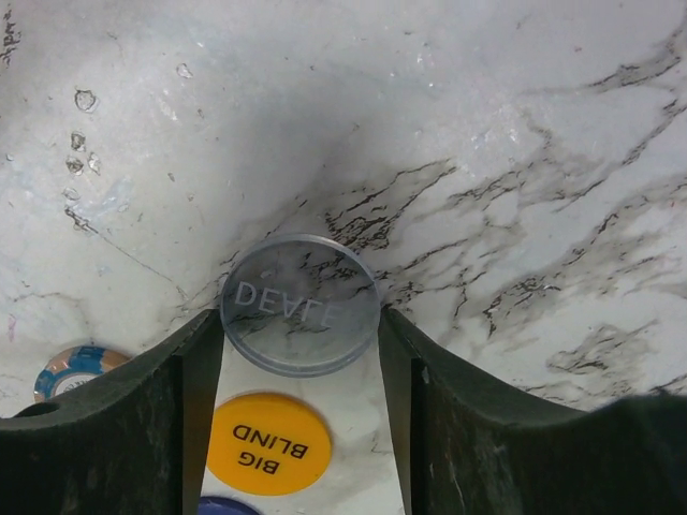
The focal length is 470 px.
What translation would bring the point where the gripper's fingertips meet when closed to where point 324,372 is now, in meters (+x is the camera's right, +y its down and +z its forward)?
(0.006, 0.020, 0.013)

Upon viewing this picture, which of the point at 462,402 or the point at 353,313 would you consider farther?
the point at 353,313

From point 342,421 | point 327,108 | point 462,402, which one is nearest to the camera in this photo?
point 462,402

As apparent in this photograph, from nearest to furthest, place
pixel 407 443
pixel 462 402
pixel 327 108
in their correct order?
pixel 462 402, pixel 407 443, pixel 327 108

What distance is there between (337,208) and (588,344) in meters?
0.097

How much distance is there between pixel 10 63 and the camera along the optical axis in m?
0.116

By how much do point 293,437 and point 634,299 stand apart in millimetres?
124

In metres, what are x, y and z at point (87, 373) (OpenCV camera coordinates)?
(-0.086, 0.039, 0.151)

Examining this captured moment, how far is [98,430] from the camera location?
0.062 meters

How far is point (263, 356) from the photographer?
0.516 ft

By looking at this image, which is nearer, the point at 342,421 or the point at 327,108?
the point at 327,108

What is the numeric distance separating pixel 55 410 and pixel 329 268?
87mm

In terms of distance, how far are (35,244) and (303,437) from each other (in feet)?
0.363

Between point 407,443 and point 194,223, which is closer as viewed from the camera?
point 407,443

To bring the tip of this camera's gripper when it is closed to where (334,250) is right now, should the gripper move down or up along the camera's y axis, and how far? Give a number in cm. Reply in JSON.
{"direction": "up", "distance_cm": 2.2}

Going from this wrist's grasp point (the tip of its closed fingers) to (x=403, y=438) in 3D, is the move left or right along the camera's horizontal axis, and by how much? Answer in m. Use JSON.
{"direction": "right", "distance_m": 0.027}

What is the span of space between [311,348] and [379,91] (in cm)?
8.4

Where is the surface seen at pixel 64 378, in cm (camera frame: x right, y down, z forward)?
(-9.4, 4.1, 15.1)

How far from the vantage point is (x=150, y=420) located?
0.266 ft

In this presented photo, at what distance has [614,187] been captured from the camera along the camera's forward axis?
136 millimetres

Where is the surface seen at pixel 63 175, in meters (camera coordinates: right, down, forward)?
(-0.080, -0.024, 0.129)

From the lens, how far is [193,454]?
0.109 meters

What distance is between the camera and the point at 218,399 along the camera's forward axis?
16.5 cm

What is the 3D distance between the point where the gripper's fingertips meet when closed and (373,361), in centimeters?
3.0

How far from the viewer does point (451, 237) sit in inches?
5.56

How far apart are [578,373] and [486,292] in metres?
0.049

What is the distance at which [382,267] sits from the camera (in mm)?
145
